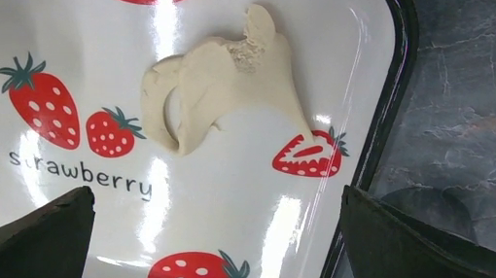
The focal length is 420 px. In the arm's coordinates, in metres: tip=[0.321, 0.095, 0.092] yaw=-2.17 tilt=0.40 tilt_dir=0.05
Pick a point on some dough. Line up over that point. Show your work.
Dough: pixel (231, 76)
Where the gripper would land: (257, 99)
Error right in the picture ≈ -0.012 m
Error up in the picture ≈ 0.014 m
Picture right, in the arm's axes = (cos(yaw), sin(yaw)) = (cos(-2.17), sin(-2.17)) = (-0.564, -0.826)
Picture up, in the arm's axes = (-sin(yaw), cos(yaw)) = (0.826, -0.564)
Move = error right × picture right + error up × picture up = -0.012 × (-0.564, -0.826) + 0.014 × (0.826, -0.564) = (0.018, 0.002) m
New position = tip + move = (0.321, 0.095) + (0.018, 0.002) = (0.339, 0.097) m
Distance to move = √(0.018² + 0.002²) = 0.018 m
Lined up to begin with (within 0.02 m)? 0.018 < 0.02, so yes
